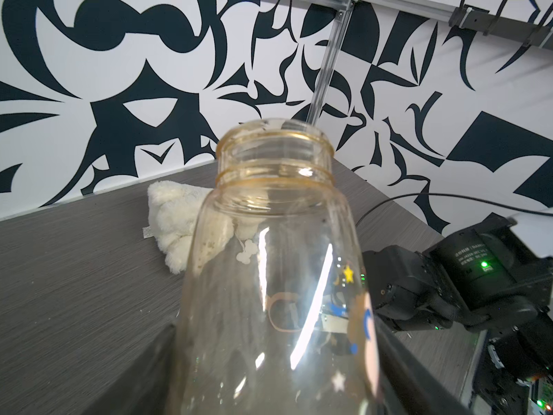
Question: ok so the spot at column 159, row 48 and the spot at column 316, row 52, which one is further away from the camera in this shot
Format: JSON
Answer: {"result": "spot at column 316, row 52"}

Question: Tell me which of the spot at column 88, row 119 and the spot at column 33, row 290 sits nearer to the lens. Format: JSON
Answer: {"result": "spot at column 33, row 290"}

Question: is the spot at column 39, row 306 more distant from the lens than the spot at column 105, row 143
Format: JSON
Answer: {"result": false}

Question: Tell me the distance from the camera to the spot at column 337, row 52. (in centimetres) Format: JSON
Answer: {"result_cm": 79.2}

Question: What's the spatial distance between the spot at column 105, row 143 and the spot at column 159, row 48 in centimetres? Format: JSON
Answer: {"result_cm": 22.1}

